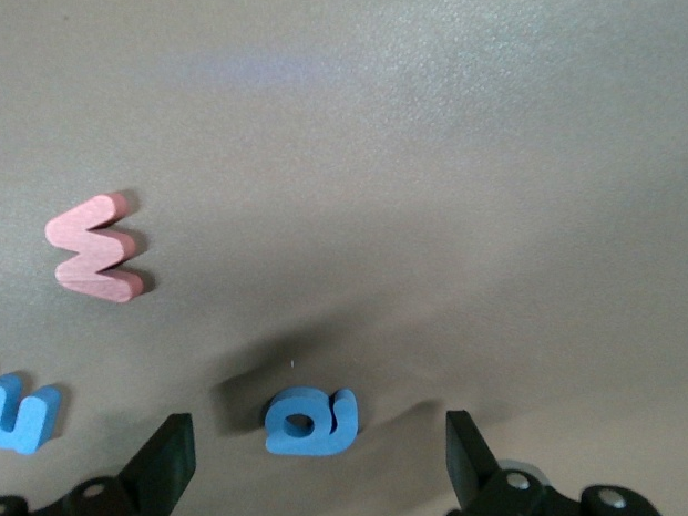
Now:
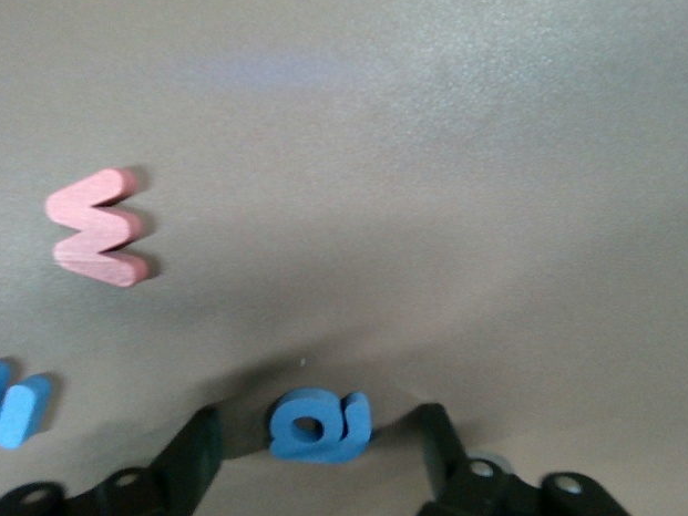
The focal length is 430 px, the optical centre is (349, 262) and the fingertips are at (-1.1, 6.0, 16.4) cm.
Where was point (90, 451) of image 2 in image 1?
[100, 453]
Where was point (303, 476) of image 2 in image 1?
[298, 468]
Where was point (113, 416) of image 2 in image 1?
[119, 421]
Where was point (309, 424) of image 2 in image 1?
[301, 420]
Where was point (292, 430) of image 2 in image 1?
[285, 426]
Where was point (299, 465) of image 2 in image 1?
[296, 457]
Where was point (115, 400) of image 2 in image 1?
[120, 405]
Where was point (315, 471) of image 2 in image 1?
[309, 462]
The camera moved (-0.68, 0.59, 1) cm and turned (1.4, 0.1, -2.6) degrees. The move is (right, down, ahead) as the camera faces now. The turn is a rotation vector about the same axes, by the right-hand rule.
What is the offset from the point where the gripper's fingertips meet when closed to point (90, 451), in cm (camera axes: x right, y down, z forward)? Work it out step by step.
In image 1: (100, 453)
Lens distortion: small
Without the rotation = (100, 453) rotated by (-1.4, -0.1, 2.6) degrees = (88, 454)
Shift in y = 454 − 451 = 3 px, too small to triangulate
Depth ≈ 14.9 cm
Right of the camera = (x − centre x) × depth ÷ focal length = (90 − 349) × 14.9 ÷ 430 = -9.0 cm
Down from the camera = (y − centre y) × depth ÷ focal length = (451 − 262) × 14.9 ÷ 430 = 6.5 cm
Offset = (right, down, depth) − fingertips = (-9.0, 6.5, 14.9) − (-1.1, 6.0, 16.4) = (-7.9, 0.5, -1.5) cm
Between the fingers? no
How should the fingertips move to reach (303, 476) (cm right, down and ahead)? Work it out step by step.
In image 1: (298, 468)
Lens distortion: small
Without the rotation = (298, 468) rotated by (-1.4, -0.1, 2.6) degrees = (287, 479)
Shift in x = 287 − 303 = -16 px
Pixels from centre = 287 − 349 = -62 px
Depth = (focal length × move right − pixels from centre × move ahead) ÷ shift = (430 × (-0.68) − (-62) × 1) ÷ (-16) = (-292.4 − (-62)) ÷ (-16) = -230.4 ÷ (-16) = 14.4 cm
Right of the camera = (x − centre x) × depth ÷ focal length = (303 − 349) × 14.4 ÷ 430 = -1.5 cm
Down from the camera = (y − centre y) × depth ÷ focal length = (476 − 262) × 14.4 ÷ 430 = 7.2 cm
Offset = (right, down, depth) − fingertips = (-1.5, 7.2, 14.4) − (-1.1, 6.0, 16.4) = (-0.4, 1.2, -2.0) cm
Between the fingers? maybe
